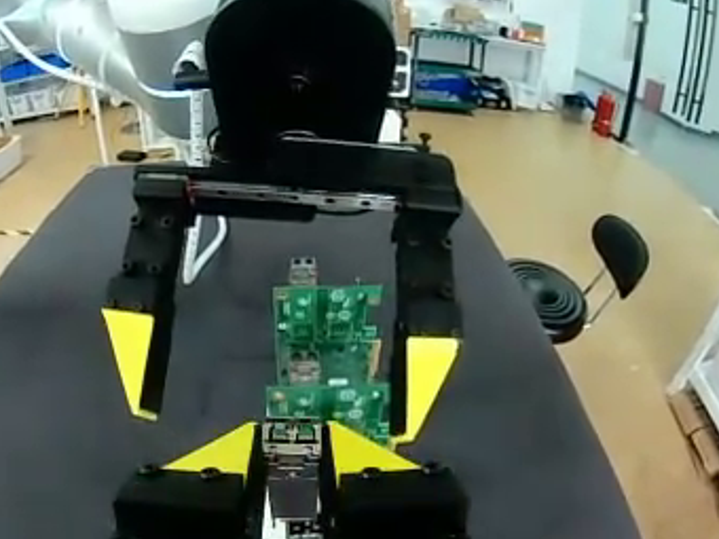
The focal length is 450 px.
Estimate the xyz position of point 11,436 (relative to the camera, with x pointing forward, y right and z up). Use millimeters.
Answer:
(284, -301, -151)

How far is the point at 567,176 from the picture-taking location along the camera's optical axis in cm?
271.5

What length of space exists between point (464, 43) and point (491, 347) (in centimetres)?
384.8

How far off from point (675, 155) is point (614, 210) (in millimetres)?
1535

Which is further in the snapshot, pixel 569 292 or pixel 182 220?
pixel 569 292

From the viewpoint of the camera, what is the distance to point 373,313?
27.7 cm

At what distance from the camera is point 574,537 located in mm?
267

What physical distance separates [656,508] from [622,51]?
4.059 m

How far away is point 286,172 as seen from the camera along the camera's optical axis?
0.173 meters

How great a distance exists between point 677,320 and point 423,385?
2.052m

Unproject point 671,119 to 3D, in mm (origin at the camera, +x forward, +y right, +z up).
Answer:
(3082, 2807, 1295)

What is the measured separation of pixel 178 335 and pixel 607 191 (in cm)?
291.1

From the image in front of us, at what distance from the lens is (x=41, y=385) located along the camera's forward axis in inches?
13.27

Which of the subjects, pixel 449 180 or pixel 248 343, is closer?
pixel 449 180

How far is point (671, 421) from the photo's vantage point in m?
1.202

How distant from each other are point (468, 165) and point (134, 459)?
266.6 cm

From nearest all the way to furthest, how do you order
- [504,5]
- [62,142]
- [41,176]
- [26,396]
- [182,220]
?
1. [182,220]
2. [26,396]
3. [41,176]
4. [62,142]
5. [504,5]

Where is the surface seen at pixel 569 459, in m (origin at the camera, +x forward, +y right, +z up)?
(0.327, 0.184, -0.161)

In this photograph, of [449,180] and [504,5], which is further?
[504,5]

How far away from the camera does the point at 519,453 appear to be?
335 mm

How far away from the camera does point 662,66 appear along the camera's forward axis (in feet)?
9.979

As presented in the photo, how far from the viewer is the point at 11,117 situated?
341.6cm

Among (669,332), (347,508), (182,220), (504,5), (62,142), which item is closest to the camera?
(347,508)
